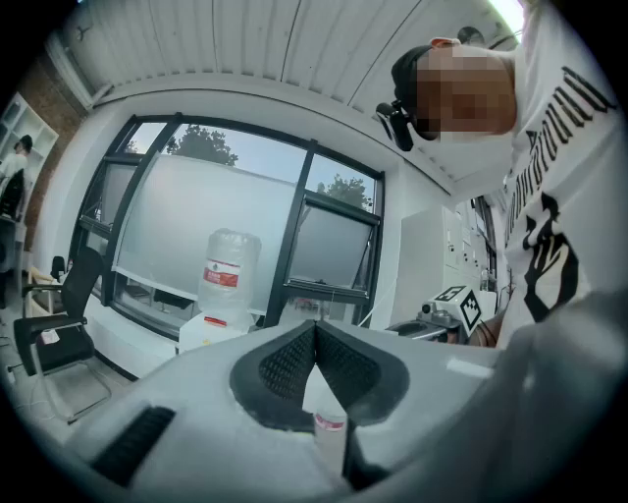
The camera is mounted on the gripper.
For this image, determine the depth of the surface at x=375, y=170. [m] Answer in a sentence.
The camera is separated from the surface at x=375, y=170 by 1.722 m.
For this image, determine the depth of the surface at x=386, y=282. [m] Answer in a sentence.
The camera is separated from the surface at x=386, y=282 by 1.276 m.
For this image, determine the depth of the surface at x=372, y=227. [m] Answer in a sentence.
The camera is separated from the surface at x=372, y=227 by 1.562 m.
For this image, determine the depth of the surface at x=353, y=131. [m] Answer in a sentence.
The camera is separated from the surface at x=353, y=131 by 1.292 m.
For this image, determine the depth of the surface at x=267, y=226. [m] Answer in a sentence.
The camera is separated from the surface at x=267, y=226 by 1.254 m.
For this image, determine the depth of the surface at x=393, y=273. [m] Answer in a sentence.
The camera is separated from the surface at x=393, y=273 by 1.216 m.
